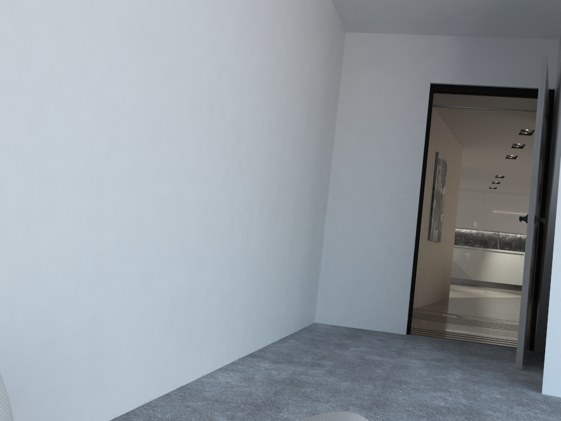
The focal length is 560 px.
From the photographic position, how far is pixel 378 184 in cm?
459

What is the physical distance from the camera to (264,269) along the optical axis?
10.8ft

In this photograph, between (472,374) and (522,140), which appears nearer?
(472,374)

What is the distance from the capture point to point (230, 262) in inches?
110

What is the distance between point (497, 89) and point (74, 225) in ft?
12.3

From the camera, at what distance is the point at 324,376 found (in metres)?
2.79

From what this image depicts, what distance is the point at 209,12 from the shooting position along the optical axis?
7.69 ft

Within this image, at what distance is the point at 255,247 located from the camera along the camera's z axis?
3123 millimetres

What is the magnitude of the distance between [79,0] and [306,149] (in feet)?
8.01

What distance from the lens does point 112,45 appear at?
5.80ft

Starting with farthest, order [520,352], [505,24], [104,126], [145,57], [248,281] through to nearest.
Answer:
[505,24]
[520,352]
[248,281]
[145,57]
[104,126]

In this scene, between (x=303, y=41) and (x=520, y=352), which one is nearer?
(x=520, y=352)

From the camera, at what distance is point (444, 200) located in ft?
26.0

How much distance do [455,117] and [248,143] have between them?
4951mm

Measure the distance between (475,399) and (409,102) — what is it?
2.72m

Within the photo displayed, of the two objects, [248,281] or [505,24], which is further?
[505,24]

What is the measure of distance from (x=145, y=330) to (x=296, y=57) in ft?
6.77

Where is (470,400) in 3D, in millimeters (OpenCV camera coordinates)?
(886, 893, 2524)

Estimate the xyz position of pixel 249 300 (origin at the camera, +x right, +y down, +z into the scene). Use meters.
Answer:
(-0.17, 0.49, 3.10)

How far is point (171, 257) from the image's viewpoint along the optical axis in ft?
7.34

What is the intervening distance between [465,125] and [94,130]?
21.6 ft

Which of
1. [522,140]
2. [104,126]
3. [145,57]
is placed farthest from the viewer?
[522,140]

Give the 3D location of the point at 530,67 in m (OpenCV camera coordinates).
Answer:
(2.02, -1.16, 4.30)
